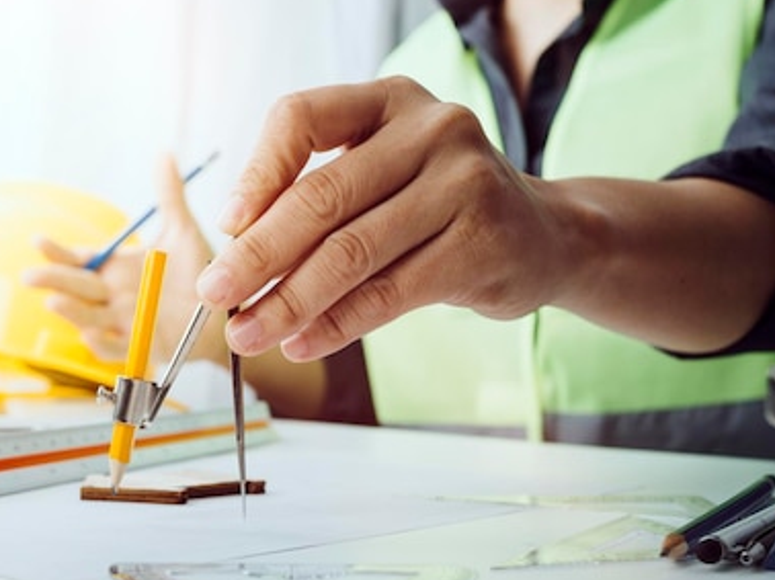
Is it the case that the pencil located at 138,359 is closer to the camera than the blue pencil located at 142,220? (yes/no)
Answer: yes
i need the depth for the surface at 716,115
[cm] Tell me briefly.
Answer: The z-distance from the camera to the surface at 716,115 is 164 cm.
Work out how far the ruler located at 52,456 is from the camera's viewpoint. [cm] Tell me briefly.
Answer: The distance from the camera to the ruler located at 52,456 is 107 cm.
